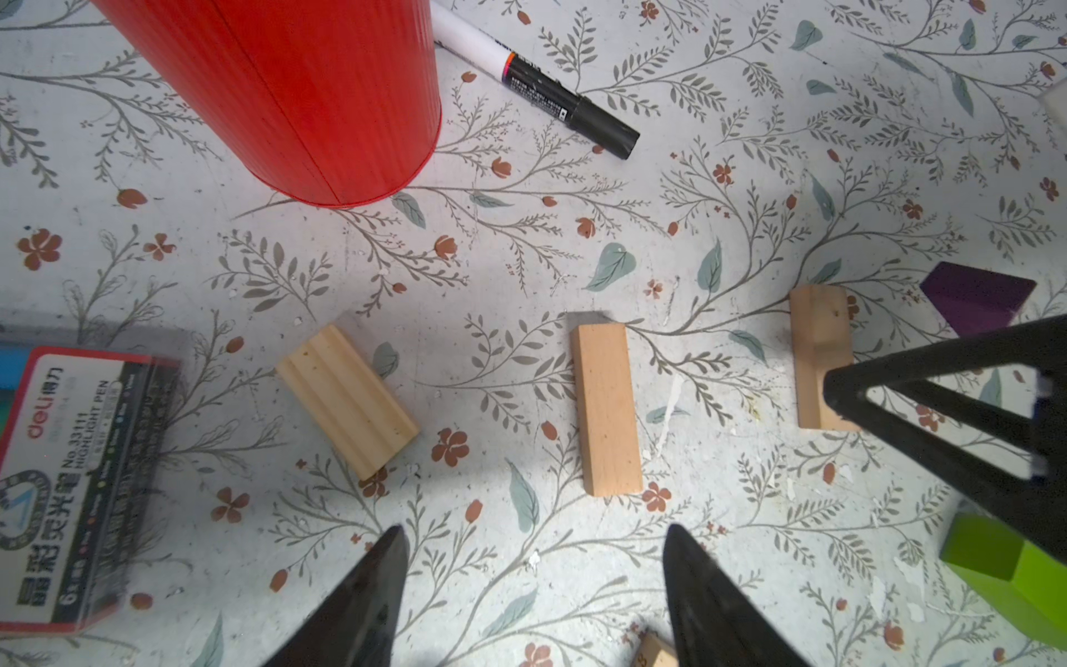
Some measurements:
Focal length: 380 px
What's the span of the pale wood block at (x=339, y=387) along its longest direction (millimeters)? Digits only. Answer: 60
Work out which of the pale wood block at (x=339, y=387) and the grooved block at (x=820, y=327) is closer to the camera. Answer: pale wood block
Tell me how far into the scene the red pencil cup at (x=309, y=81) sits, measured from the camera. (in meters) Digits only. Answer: 0.123
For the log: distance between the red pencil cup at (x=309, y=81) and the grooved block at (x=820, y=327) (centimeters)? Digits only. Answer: 25.6
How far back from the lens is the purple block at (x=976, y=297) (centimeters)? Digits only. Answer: 22.2
